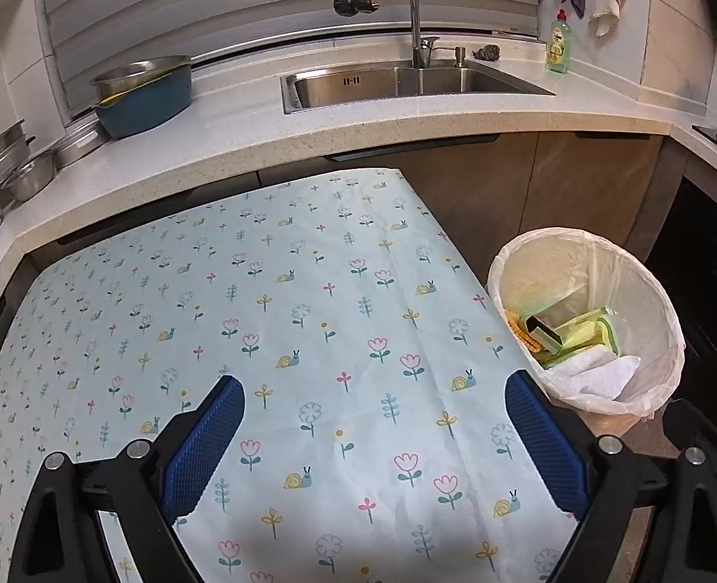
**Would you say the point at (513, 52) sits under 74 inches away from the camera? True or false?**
true

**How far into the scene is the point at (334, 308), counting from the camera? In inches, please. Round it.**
Somewhere near 12 inches.

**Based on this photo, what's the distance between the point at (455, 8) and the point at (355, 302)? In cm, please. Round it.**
roughly 109 centimetres

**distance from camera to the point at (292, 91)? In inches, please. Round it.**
The point at (292, 91) sits about 26 inches away.

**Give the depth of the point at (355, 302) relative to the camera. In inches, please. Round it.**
Maybe 12 inches.

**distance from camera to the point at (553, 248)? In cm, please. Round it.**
The depth is 38 centimetres.

